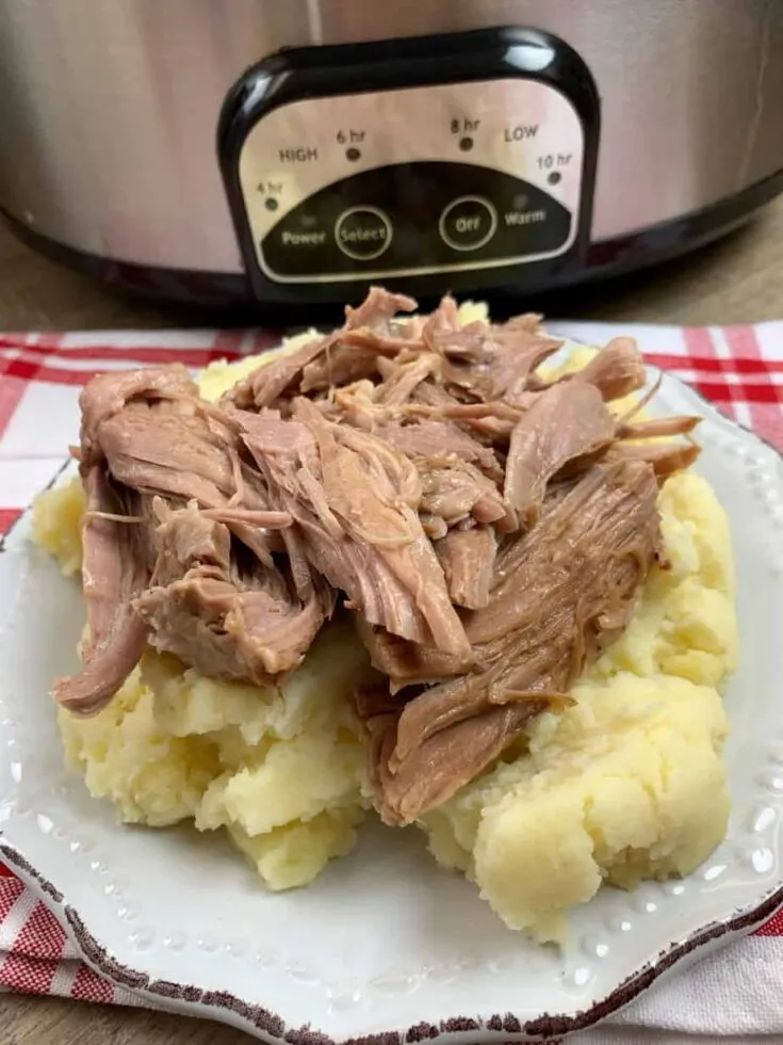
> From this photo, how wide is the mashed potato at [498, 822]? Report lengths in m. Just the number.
0.155
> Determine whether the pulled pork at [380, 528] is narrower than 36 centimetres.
yes
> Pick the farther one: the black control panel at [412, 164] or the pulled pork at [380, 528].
black control panel
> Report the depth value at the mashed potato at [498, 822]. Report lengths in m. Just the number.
0.372
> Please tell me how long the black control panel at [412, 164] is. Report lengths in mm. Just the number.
125
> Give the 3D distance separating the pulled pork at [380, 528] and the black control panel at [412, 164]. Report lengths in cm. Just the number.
17.9
